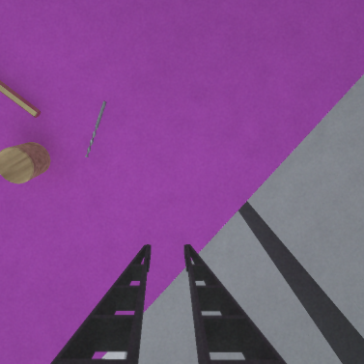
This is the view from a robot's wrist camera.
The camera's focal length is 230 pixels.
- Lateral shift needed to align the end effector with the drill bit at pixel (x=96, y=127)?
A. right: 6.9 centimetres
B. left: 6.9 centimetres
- B
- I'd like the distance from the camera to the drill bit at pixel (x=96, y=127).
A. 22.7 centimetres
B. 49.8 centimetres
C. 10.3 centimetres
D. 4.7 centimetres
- A
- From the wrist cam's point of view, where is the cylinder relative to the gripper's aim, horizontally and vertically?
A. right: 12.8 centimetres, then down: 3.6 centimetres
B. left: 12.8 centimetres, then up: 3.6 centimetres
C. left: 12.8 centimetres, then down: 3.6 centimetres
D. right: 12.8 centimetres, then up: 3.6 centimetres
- B
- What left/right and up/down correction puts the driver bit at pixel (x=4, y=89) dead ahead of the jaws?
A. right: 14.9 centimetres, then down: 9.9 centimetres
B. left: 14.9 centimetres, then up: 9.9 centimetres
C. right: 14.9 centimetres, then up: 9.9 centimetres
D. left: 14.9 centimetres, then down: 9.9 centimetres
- B
